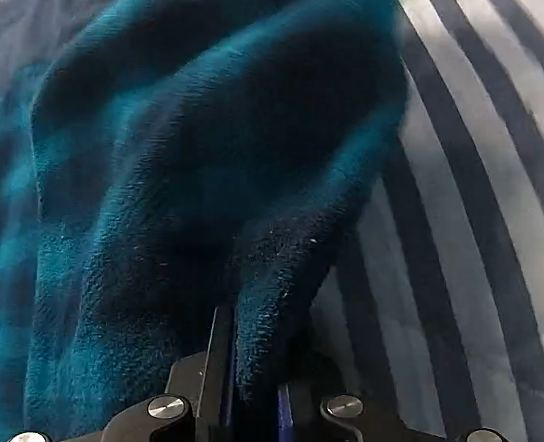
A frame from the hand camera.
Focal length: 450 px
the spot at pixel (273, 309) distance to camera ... 11 centimetres
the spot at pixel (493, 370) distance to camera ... 11 centimetres
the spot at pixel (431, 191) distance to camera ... 14 centimetres
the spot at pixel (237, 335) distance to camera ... 11 centimetres
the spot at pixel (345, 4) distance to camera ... 13 centimetres
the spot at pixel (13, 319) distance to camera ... 21 centimetres
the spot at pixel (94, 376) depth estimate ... 13 centimetres
